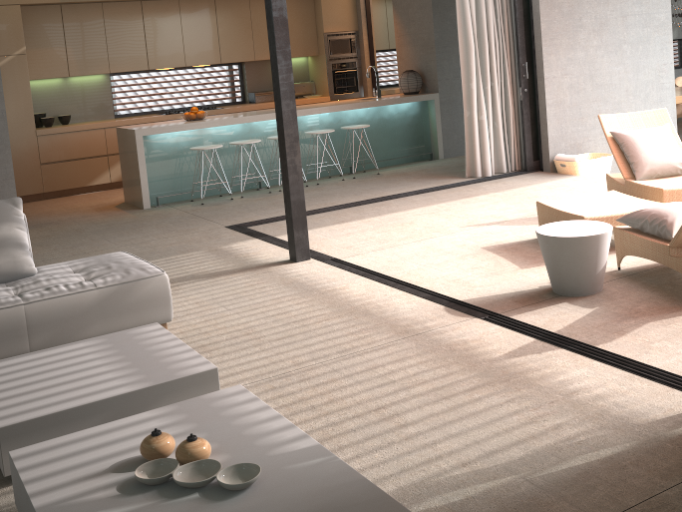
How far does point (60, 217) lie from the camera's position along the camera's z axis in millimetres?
10113

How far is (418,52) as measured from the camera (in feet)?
39.2

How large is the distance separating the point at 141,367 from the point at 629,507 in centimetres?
221

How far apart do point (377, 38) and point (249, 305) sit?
8753 mm

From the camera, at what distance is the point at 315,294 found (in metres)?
5.96

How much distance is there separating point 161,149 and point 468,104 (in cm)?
356

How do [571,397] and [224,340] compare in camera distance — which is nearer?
[571,397]

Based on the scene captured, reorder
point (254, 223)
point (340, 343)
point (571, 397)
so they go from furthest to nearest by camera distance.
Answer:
point (254, 223), point (340, 343), point (571, 397)

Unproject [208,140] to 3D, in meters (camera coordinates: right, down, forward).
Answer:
(-1.56, -1.37, 10.48)

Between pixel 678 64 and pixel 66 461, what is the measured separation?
17.2 meters

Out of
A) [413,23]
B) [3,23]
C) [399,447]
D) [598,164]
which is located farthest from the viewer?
[413,23]

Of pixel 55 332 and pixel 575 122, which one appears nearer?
pixel 55 332

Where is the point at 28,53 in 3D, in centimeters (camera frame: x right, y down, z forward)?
(-400, -259, 1134)

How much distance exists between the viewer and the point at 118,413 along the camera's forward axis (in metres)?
3.87

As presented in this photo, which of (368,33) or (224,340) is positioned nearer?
(224,340)

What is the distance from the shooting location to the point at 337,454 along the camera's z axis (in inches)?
144

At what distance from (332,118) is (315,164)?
83cm

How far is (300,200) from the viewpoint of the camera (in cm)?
682

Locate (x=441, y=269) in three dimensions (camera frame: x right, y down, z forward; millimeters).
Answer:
(716, 99, 6326)

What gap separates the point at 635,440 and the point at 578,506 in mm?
541

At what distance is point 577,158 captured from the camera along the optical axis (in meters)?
9.69

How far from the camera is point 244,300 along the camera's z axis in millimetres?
5991

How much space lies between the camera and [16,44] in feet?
36.2
